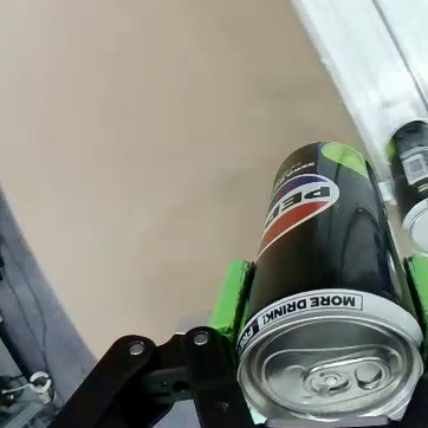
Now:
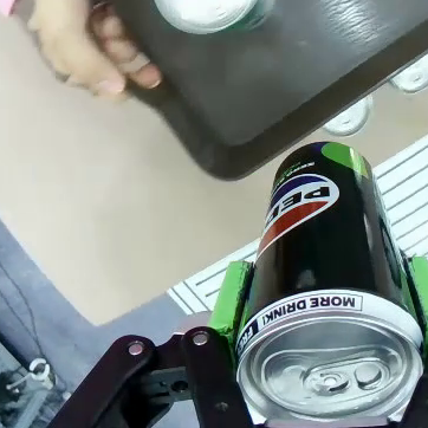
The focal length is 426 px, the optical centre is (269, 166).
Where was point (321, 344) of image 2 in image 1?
moved
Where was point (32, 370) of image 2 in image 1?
[32, 381]
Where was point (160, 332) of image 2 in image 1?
hidden
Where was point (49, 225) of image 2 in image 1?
[73, 252]
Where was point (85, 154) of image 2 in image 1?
[127, 185]
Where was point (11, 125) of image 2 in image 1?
[52, 137]
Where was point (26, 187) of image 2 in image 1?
[56, 206]
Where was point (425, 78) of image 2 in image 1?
out of view
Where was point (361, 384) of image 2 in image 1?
moved
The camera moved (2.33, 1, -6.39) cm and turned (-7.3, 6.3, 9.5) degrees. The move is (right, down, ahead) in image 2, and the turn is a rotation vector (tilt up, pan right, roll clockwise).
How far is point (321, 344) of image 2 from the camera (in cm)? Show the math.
In image 1: it moved, so can't triangulate
Depth by eye ≈ 10.0 cm
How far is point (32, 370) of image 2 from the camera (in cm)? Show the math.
In image 1: (32, 381)
Lens distortion: too large to triangulate
Depth by eye ≈ 180.1 cm
